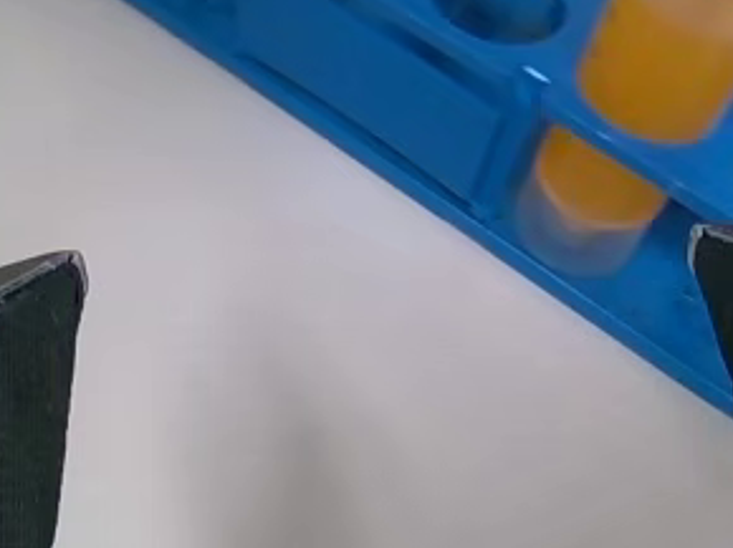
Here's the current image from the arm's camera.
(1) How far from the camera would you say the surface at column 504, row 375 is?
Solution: Roughly 20.2 centimetres from the viewpoint.
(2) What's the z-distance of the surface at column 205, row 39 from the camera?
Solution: 23.7 centimetres from the camera.
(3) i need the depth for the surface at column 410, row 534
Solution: 17.8 centimetres.
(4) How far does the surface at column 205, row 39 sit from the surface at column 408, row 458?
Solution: 11.3 centimetres
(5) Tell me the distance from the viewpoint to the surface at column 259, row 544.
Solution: 17.1 centimetres, roughly.
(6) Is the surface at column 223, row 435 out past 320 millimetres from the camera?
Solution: no
